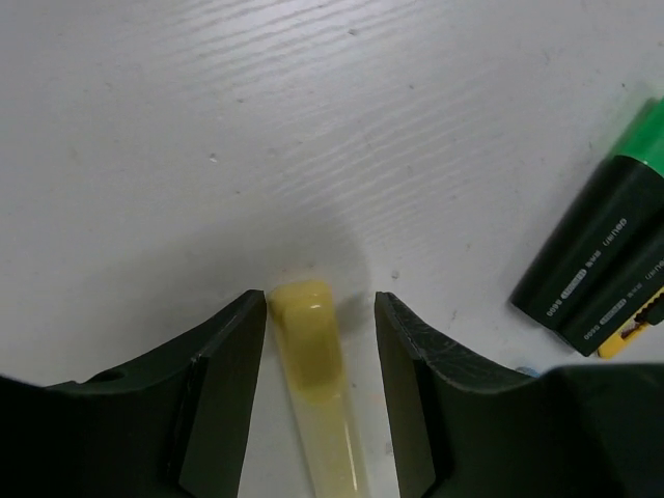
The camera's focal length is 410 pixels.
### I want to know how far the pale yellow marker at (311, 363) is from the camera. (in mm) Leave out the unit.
156

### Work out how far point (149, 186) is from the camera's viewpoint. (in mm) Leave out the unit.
140

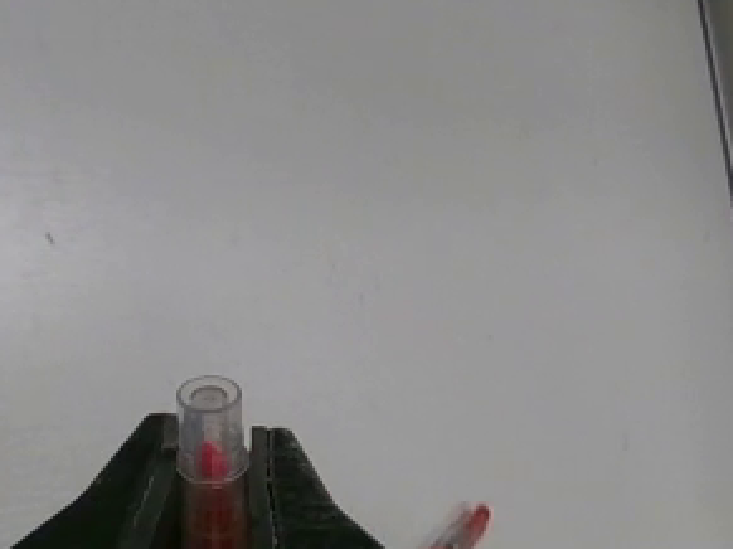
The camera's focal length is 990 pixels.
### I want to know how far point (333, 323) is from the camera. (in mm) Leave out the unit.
401

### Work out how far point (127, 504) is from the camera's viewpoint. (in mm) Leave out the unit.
103

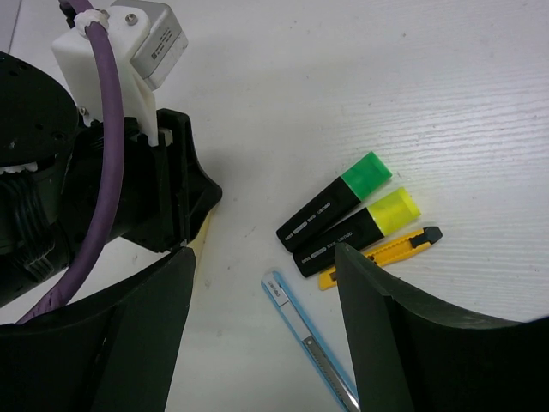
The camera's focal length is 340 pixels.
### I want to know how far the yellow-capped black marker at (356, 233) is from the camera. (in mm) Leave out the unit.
264

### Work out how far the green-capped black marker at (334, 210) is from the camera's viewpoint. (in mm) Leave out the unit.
273

